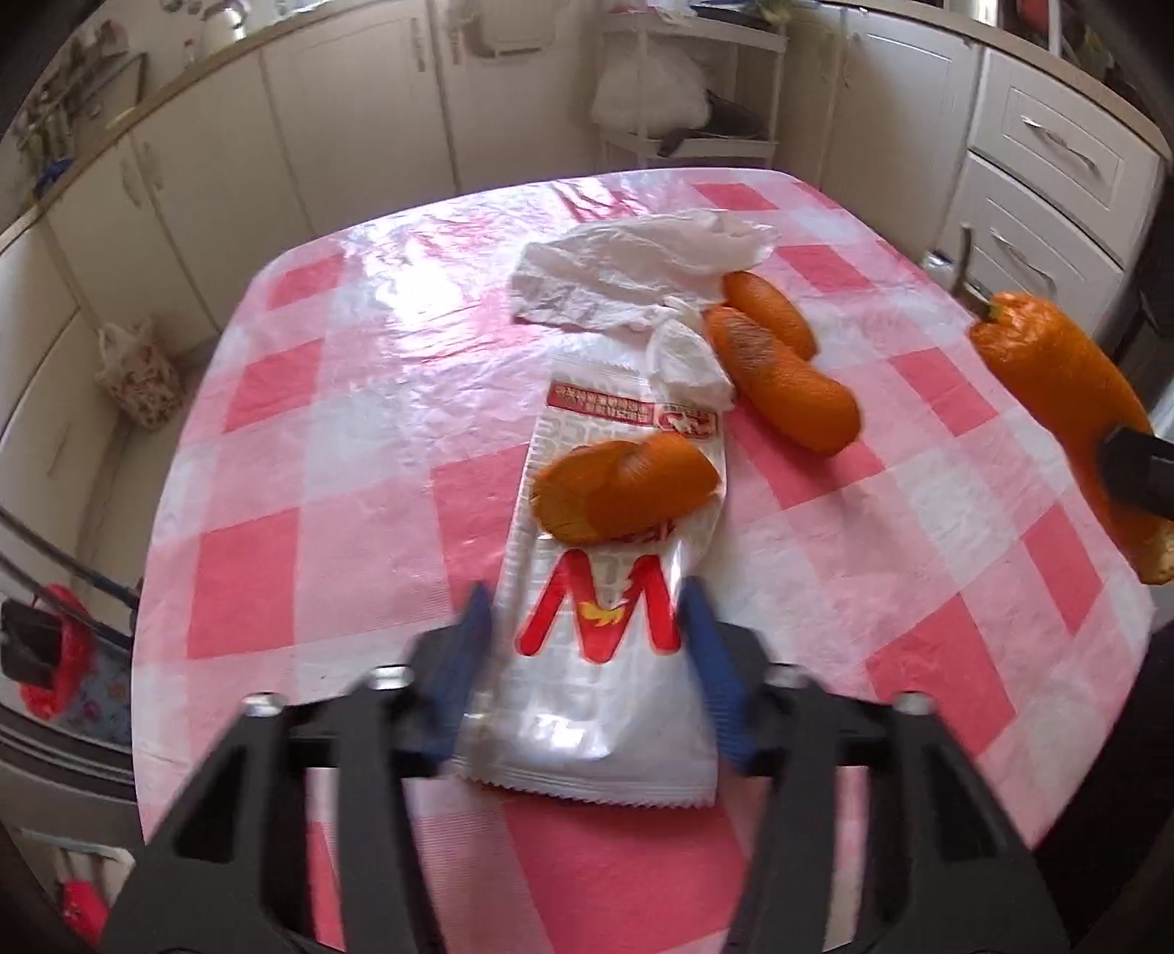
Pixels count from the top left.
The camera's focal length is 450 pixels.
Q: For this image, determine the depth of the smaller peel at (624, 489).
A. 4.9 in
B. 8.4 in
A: A.
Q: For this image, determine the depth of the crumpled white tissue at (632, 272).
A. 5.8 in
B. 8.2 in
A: B.
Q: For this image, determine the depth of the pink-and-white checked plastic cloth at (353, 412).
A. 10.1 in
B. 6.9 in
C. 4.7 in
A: B.
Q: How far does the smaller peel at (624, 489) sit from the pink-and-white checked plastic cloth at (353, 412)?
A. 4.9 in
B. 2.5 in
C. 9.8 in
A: A.
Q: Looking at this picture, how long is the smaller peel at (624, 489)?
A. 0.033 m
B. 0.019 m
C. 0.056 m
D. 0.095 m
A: C.
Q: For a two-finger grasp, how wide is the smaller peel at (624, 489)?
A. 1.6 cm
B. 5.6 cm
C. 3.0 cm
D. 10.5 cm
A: C.
